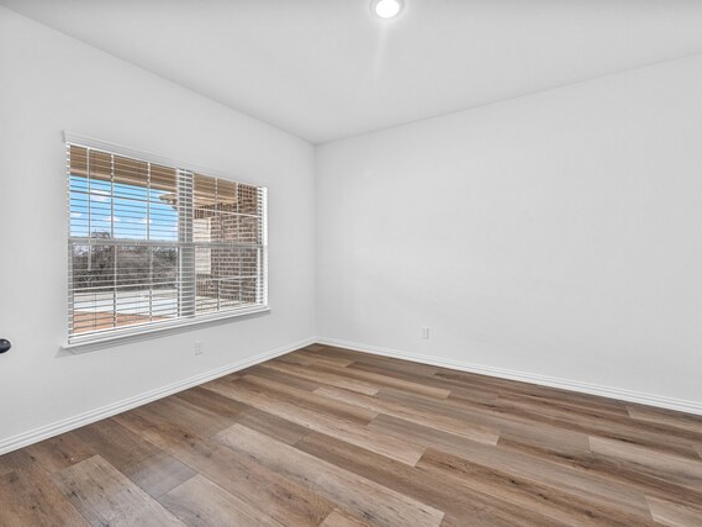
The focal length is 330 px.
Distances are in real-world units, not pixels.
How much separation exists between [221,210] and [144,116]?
97 centimetres

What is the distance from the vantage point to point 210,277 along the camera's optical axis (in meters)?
3.19

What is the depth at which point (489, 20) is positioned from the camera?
2078 mm

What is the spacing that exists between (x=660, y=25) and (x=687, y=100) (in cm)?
67

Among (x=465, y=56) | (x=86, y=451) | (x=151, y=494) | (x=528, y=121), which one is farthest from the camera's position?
(x=528, y=121)

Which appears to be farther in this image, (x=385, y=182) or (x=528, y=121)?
(x=385, y=182)

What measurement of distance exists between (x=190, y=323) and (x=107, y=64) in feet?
6.79

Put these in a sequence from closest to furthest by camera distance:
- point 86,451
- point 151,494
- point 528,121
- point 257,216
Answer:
point 151,494
point 86,451
point 528,121
point 257,216

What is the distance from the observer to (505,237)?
123 inches

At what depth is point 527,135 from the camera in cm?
300

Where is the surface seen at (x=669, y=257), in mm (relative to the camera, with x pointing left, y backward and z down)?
(-2435, -2471, -47)

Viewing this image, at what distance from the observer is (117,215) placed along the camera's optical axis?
8.17ft

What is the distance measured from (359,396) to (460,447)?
0.95m

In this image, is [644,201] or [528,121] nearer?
[644,201]

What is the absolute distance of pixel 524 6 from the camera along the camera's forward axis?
1.97 metres

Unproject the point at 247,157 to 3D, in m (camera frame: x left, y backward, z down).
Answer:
(1.08, -3.47, -1.11)

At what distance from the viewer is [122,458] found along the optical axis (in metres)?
1.93

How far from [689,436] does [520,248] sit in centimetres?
170

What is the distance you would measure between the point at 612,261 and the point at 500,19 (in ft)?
6.67

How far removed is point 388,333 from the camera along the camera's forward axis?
385 cm

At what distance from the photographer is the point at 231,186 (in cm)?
334

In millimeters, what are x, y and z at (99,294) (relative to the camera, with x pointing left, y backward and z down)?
(1810, -2412, 222)

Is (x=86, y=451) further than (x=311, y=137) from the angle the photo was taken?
No
